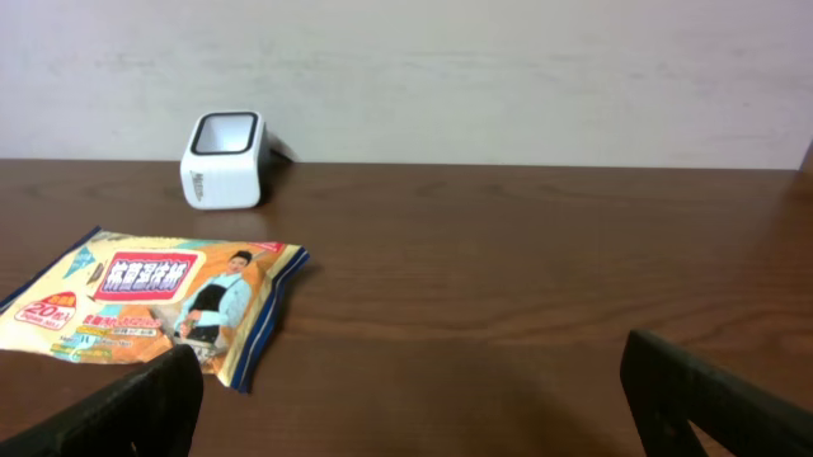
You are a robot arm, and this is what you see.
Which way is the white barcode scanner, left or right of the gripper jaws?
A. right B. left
B. left
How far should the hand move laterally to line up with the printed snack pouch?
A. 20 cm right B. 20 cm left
B. 20 cm left
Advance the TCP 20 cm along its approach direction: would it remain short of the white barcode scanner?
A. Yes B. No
A. Yes
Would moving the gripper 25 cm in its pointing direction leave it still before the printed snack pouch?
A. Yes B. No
B. No
